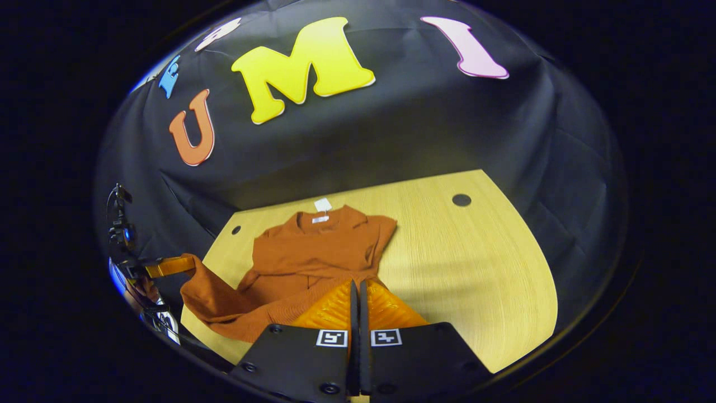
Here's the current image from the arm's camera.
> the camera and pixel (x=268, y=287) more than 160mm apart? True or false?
True
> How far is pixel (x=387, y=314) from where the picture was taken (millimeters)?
88mm
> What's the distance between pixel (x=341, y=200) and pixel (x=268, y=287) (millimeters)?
388mm
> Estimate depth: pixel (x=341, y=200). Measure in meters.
0.609m
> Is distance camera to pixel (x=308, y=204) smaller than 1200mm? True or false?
True
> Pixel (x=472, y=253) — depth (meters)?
0.311m
